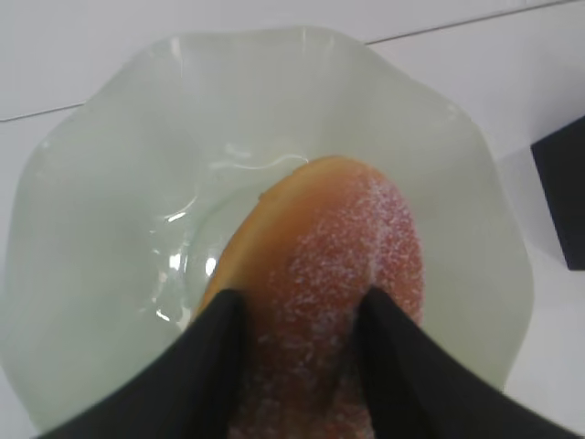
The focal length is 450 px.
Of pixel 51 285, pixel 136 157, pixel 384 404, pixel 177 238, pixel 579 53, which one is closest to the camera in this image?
pixel 384 404

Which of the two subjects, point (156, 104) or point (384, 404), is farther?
point (156, 104)

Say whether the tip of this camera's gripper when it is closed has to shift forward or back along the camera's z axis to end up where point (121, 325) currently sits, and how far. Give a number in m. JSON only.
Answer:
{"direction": "forward", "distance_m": 0.090}

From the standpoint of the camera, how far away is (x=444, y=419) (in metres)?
0.07

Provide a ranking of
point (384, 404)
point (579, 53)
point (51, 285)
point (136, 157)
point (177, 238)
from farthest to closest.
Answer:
point (579, 53), point (177, 238), point (136, 157), point (51, 285), point (384, 404)

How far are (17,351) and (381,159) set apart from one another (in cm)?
18.1

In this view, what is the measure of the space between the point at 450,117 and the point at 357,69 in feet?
0.18

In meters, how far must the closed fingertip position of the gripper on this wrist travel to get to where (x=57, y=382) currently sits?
0.13

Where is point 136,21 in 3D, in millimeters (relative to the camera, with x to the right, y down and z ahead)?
(-91, -107, 264)

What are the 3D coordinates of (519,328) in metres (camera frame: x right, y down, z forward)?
(0.119, 0.065, 0.238)

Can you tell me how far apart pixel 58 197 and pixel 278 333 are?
0.14 meters

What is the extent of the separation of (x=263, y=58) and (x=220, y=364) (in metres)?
0.16

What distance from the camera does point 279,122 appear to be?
234mm

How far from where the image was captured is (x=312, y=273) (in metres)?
0.10

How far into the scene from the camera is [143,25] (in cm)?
26.3

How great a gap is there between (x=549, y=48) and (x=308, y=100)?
0.503ft

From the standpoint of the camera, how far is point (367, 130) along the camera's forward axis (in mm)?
223

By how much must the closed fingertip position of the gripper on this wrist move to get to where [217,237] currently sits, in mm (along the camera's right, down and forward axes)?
(-43, -14, 119)

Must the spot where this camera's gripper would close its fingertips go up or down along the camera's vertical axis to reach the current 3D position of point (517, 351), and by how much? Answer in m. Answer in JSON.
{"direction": "down", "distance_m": 0.045}

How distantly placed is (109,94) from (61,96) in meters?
0.08

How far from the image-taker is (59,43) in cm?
26.1

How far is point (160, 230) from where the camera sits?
0.23m

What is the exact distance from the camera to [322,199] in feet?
0.38

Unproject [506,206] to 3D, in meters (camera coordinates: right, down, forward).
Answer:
(0.114, 0.001, 0.242)

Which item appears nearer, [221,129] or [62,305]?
[62,305]

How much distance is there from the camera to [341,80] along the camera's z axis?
22.5cm
